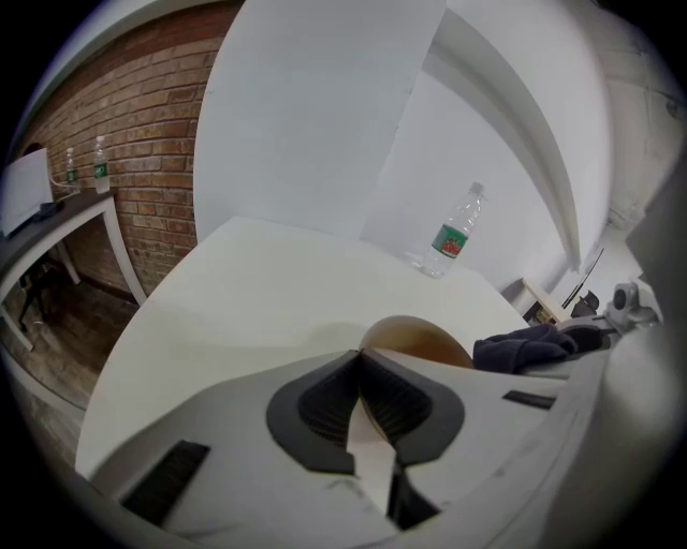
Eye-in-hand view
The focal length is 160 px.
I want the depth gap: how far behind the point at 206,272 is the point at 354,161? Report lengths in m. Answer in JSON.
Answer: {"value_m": 0.12}
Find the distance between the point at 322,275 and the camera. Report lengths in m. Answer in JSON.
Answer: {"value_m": 0.25}
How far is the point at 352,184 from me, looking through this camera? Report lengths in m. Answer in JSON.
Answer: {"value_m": 0.31}
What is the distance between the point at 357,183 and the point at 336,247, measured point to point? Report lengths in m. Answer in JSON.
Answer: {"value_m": 0.14}
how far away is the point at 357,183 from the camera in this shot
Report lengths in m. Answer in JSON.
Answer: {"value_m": 0.31}
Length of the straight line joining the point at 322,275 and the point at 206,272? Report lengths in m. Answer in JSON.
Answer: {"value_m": 0.16}
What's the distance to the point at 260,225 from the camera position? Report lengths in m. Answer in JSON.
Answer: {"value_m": 0.31}
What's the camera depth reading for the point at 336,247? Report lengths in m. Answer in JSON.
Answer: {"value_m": 0.33}
